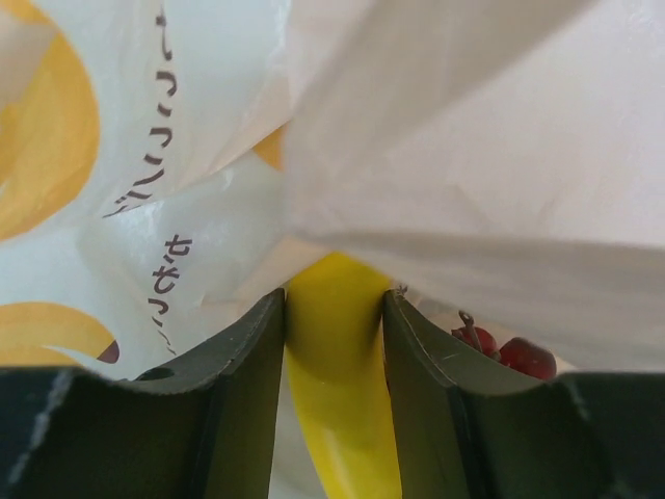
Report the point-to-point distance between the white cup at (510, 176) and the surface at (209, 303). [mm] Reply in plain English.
I don't see a white cup.
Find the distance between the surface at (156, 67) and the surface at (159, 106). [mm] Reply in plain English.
Approximately 13 mm.
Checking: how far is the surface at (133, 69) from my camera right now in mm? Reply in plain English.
135 mm or so.
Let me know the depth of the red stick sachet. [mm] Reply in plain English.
I can't answer that: there isn't a red stick sachet in the photo.
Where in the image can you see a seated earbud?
No seated earbud in view, so I can't say.
